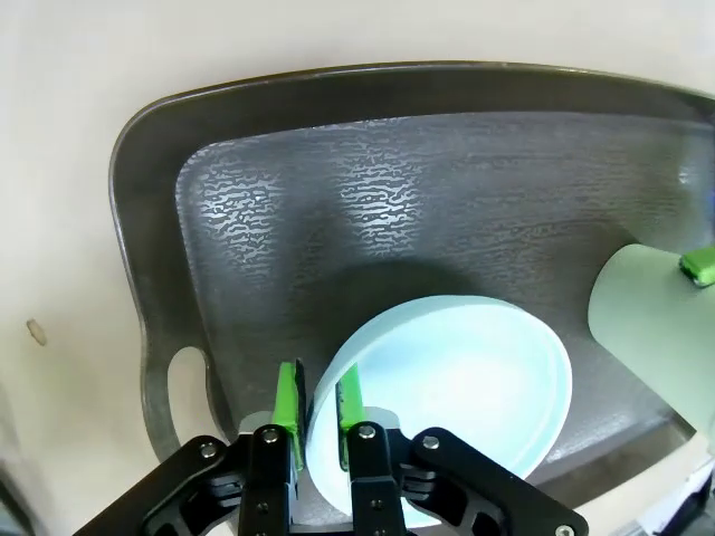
Could you estimate how far the tilted blue bowl seen at (458,385) is from the camera? Answer: ~180 millimeters.
Estimate the camera's range to the spot at pixel (208,102). Answer: ~129 millimeters.
Check whether the spot at pixel (663,289) lies at a greater depth than the spot at pixel (461,518). (Y/N) Answer: Y.
Work out how far the spot at pixel (205,25) is from the camera's viewpoint. Answer: ~142 millimeters.
What depth would a depth sensor at the camera report for the spot at pixel (124,249)? Answer: ~137 millimeters.
Who is nearer to the camera, the spot at pixel (34,273) or the spot at pixel (697,267)? Answer: The spot at pixel (697,267).
need distance the spot at pixel (663,289) to the spot at pixel (697,267) Answer: ~24 millimeters.
